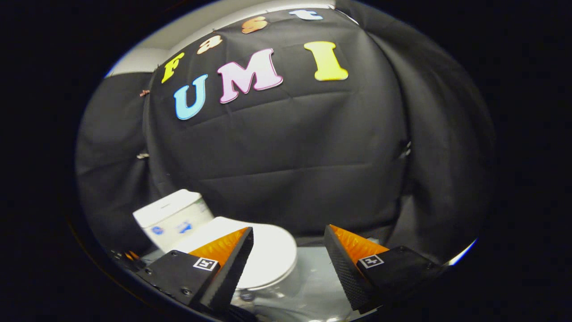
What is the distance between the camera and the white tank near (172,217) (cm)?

Estimated at 42.8 centimeters.

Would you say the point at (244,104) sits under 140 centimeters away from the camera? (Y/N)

Y

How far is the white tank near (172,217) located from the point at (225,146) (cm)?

51.3 centimeters

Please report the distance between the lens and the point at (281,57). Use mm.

Approximately 551 millimeters.

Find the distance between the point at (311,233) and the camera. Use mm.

Roughly 798 millimeters.

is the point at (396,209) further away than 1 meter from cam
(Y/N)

N

